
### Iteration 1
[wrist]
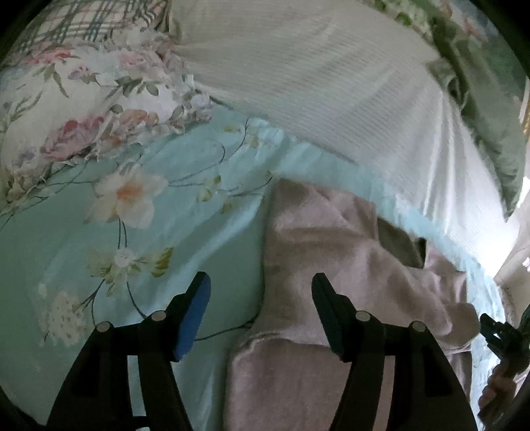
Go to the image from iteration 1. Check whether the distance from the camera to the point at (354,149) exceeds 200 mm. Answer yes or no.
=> yes
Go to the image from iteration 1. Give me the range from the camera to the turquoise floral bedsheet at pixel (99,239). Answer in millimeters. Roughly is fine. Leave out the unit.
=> 154

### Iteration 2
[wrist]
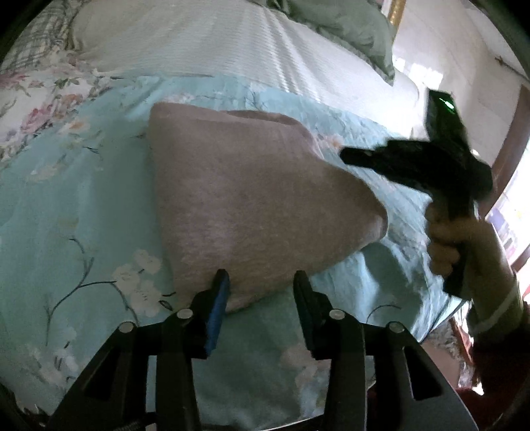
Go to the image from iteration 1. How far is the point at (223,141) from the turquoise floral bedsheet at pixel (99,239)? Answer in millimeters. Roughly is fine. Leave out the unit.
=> 227
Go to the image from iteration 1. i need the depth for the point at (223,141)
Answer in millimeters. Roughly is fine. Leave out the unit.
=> 299
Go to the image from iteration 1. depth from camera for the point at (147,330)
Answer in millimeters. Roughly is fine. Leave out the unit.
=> 64
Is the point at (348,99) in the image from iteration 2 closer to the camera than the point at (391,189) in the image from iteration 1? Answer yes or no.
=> no
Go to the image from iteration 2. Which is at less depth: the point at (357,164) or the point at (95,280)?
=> point at (95,280)
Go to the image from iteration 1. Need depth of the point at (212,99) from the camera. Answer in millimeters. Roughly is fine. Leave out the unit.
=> 386
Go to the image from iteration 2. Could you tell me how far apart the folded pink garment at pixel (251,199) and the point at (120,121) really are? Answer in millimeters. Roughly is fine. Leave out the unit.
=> 322
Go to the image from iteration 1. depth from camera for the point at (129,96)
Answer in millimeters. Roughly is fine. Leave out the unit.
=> 231
